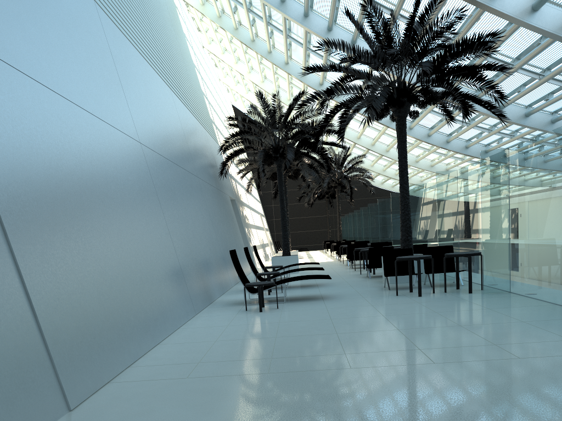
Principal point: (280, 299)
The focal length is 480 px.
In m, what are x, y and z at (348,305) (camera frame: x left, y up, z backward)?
(-1.24, -0.11, -8.85)

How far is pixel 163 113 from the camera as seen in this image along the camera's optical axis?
11.5 m

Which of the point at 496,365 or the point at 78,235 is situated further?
the point at 78,235

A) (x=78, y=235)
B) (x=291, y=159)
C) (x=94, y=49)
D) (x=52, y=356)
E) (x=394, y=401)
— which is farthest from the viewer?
(x=291, y=159)

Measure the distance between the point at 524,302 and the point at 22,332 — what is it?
284 inches

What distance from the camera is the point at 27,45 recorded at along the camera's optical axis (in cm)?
524

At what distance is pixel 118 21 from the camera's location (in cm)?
968

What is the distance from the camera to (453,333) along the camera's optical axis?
5939 mm

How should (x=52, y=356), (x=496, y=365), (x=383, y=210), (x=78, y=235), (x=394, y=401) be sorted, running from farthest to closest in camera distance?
(x=383, y=210)
(x=78, y=235)
(x=496, y=365)
(x=52, y=356)
(x=394, y=401)

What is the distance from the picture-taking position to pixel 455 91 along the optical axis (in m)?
10.5

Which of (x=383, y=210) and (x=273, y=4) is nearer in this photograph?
(x=273, y=4)

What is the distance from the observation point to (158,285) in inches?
287

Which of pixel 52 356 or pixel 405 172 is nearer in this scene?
pixel 52 356

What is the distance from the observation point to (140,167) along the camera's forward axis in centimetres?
818

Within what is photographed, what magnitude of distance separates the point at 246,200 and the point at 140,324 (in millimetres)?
22111

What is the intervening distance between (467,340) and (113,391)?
3893 millimetres

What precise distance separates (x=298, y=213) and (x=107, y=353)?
126 feet

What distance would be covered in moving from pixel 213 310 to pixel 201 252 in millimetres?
2144

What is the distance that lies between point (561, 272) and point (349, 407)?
5280 mm

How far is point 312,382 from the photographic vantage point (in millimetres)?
4359

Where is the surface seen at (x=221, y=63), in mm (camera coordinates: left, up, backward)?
(3950, 15683, -31742)

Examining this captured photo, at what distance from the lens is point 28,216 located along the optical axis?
427 cm

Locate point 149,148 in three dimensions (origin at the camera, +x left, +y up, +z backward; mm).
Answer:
(2519, 2889, -9169)
